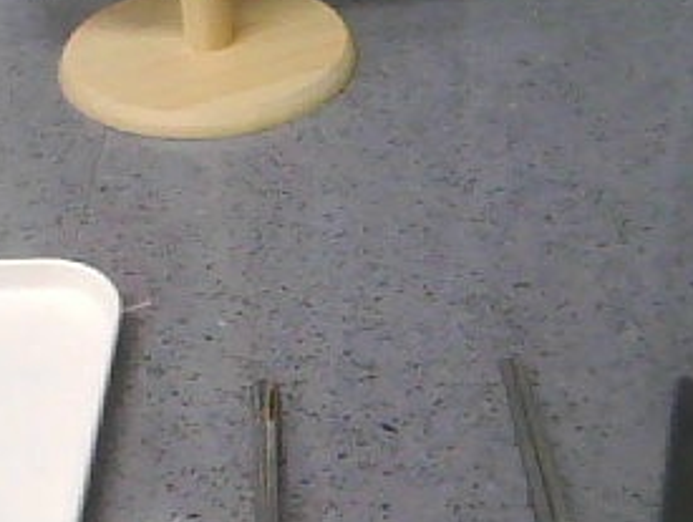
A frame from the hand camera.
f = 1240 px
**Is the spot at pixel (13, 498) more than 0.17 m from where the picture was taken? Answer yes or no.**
Yes.

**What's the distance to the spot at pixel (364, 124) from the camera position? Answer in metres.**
About 0.571 m.

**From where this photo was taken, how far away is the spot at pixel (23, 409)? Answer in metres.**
About 0.423 m.

